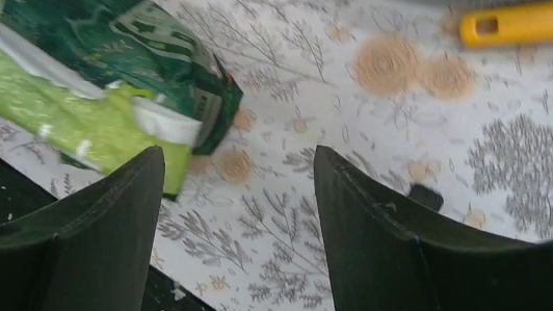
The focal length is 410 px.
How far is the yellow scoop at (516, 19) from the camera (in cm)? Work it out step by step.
True size ≈ 2.3 cm
Opposite edges: (515, 6), (520, 43)
Size in pixels = √((520 - 515)² + (43 - 6)²) = 37 px
Distance = focal length × true size / size in pixels = 410 × 2.3 / 37 = 25.5 cm
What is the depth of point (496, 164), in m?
0.268
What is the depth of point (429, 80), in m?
0.285
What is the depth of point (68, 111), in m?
0.184
